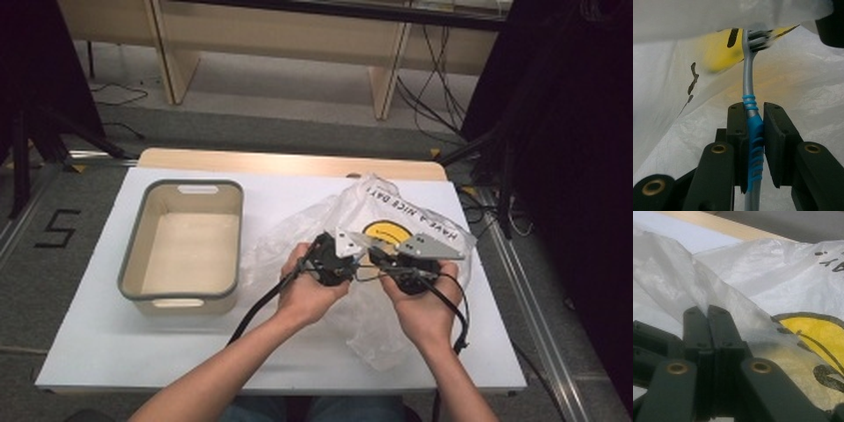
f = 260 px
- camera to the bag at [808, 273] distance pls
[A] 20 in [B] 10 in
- [B]
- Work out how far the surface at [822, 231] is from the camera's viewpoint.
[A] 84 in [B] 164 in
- [A]
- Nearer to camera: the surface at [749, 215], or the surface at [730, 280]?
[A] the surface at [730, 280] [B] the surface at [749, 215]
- [A]
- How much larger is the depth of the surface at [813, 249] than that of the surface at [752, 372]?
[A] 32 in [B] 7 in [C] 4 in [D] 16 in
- [B]
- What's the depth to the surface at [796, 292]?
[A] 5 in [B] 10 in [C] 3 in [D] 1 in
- [B]
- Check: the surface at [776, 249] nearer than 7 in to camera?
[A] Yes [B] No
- [B]
